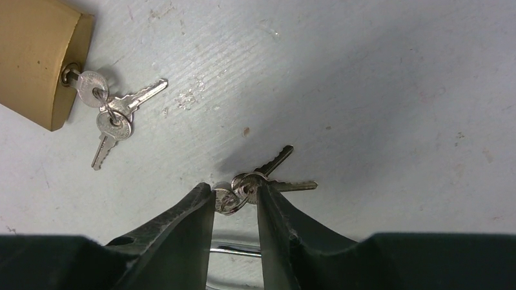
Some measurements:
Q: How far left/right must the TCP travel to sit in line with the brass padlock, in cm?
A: 9.7 cm to the left.
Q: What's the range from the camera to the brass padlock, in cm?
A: 13.1 cm.
